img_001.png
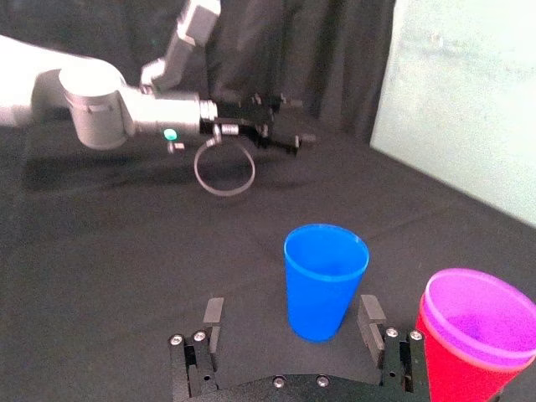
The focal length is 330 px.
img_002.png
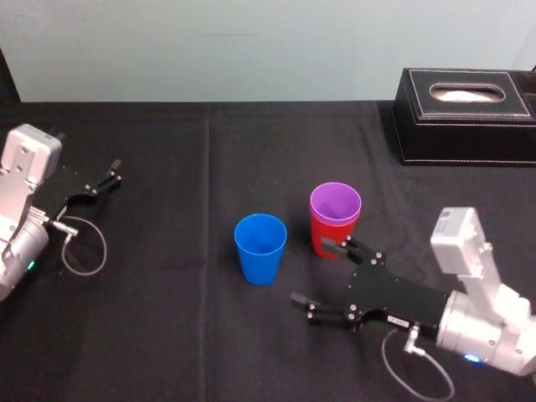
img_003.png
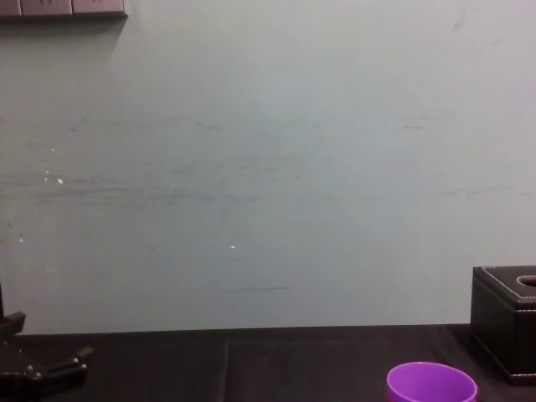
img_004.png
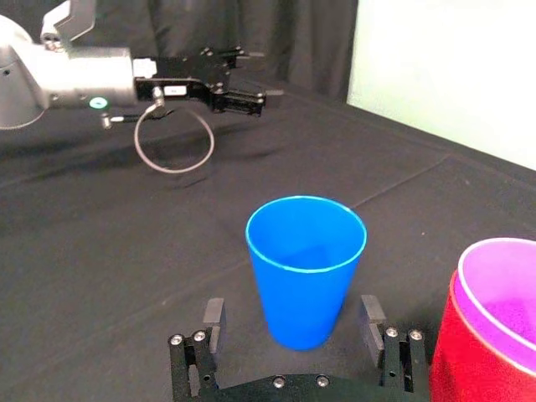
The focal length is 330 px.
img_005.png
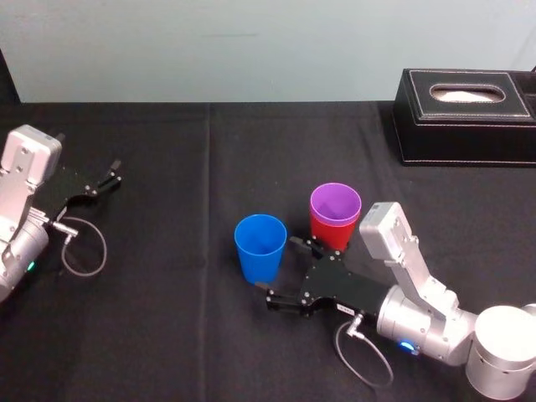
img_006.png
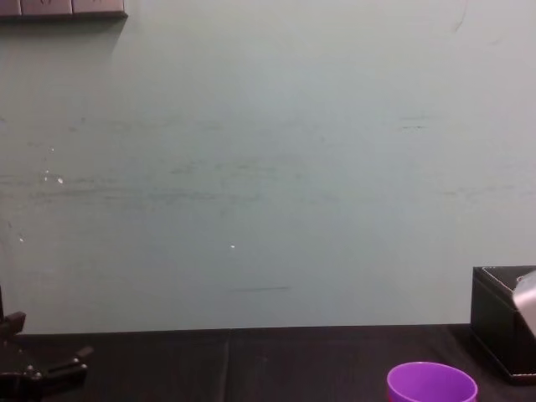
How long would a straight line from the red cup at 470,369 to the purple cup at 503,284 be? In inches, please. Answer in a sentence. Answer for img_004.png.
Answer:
The red cup at 470,369 and the purple cup at 503,284 sit about 2.1 in from each other.
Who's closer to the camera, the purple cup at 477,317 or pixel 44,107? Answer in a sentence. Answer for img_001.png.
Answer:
Of the two, the purple cup at 477,317 and pixel 44,107, the one nearest the camera is the purple cup at 477,317.
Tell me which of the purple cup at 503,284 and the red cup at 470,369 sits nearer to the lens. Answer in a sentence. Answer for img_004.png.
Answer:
Between the purple cup at 503,284 and the red cup at 470,369, the lens is nearest to the red cup.
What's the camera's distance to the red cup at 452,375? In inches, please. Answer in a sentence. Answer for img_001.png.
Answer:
The range from the camera to the red cup at 452,375 is 7.5 in.
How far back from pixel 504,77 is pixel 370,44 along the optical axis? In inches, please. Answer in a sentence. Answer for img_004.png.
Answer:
The depth offset of pixel 370,44 relative to pixel 504,77 is 8.1 in.
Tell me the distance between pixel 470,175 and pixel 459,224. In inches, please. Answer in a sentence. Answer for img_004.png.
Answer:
The 3D distance between pixel 470,175 and pixel 459,224 comes to 4.2 in.
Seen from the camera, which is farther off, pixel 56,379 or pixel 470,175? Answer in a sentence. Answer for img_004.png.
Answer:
Of pixel 56,379 and pixel 470,175, the one farther from the camera is pixel 470,175.
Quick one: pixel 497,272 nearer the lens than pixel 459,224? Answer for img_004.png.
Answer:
Yes.
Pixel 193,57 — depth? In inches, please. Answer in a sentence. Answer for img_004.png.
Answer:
The range from the camera to pixel 193,57 is 14.0 in.
